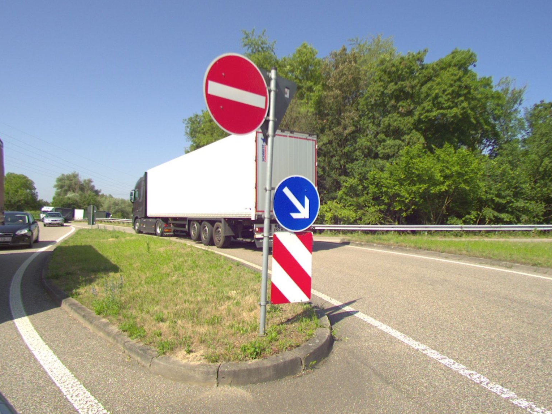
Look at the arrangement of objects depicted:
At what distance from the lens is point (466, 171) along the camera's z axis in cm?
2674

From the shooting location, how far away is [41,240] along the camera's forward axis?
1893 cm

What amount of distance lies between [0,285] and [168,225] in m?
12.6

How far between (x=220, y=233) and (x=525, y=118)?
37.3 metres

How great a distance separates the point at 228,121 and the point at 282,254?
8875 mm

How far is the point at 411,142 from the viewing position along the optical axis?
104 feet

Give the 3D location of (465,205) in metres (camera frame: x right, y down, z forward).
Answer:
(15.34, -0.14, 29.47)

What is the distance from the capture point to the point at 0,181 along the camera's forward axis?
34.8ft

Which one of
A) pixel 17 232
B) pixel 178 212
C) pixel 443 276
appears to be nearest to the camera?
pixel 443 276

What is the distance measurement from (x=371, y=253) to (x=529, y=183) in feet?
69.3

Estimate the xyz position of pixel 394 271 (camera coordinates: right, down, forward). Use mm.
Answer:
(2787, 1464, 8501)

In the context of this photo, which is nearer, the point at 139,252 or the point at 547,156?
the point at 139,252

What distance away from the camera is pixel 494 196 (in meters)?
26.9

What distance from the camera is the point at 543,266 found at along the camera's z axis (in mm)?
8536

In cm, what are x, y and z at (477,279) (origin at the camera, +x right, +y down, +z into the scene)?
(423, 147, 763)

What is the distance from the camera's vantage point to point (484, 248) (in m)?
12.1

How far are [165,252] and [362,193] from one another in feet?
88.6

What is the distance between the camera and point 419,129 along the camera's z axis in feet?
115

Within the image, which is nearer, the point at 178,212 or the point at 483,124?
the point at 178,212

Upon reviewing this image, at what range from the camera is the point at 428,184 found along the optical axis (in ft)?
90.1

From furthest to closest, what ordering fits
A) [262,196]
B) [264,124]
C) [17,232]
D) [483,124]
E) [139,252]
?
[483,124] → [17,232] → [139,252] → [262,196] → [264,124]

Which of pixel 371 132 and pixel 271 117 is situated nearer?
pixel 271 117

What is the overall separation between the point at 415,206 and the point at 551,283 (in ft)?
79.2
